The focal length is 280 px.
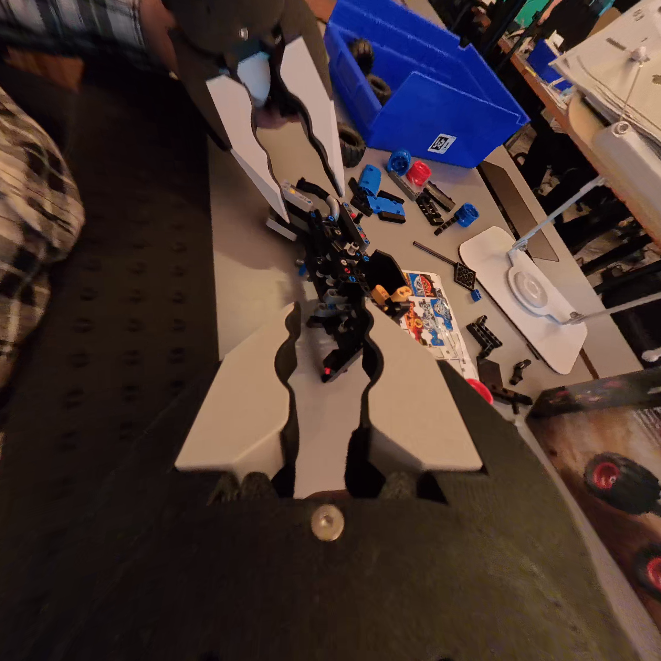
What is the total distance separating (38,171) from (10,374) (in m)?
0.11

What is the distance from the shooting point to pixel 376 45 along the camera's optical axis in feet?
1.51

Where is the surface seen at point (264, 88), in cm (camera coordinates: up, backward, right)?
(19.2, -22.0, -5.2)

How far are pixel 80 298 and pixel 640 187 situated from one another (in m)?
0.48

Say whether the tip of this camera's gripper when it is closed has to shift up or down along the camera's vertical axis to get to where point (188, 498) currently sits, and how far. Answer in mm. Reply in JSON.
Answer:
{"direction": "down", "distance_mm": 49}

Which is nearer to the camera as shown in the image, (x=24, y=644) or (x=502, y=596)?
(x=502, y=596)

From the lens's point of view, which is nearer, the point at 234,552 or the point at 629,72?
the point at 234,552

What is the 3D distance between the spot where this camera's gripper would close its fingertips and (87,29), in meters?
0.32

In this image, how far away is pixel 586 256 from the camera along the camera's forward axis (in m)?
2.01

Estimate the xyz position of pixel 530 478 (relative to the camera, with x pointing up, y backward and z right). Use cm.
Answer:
(-3.2, -6.0, 4.3)

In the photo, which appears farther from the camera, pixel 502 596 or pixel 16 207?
pixel 16 207

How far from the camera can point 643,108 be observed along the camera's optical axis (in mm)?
266

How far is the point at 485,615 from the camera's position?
4.0 centimetres

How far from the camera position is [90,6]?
0.22 m

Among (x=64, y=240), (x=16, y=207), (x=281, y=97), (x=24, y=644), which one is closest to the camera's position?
(x=24, y=644)

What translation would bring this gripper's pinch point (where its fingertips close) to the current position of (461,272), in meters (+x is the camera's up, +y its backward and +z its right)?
(0.063, -0.218, 0.175)

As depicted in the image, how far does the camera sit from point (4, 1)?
0.21 metres

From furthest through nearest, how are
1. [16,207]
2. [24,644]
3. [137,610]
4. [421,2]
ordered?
[421,2] > [16,207] > [24,644] > [137,610]

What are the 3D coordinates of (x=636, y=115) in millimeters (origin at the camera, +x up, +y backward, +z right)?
(207, -267, 294)

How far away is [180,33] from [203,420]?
0.25m

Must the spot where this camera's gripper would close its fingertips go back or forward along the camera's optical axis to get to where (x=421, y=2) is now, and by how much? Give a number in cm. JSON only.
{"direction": "forward", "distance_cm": 69.3}

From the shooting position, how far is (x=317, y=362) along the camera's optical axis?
0.774 feet

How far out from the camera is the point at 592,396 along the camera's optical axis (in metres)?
0.27

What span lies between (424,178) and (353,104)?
0.15 metres

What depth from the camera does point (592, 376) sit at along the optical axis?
0.40 meters

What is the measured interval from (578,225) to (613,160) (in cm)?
204.4

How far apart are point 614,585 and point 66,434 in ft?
1.49
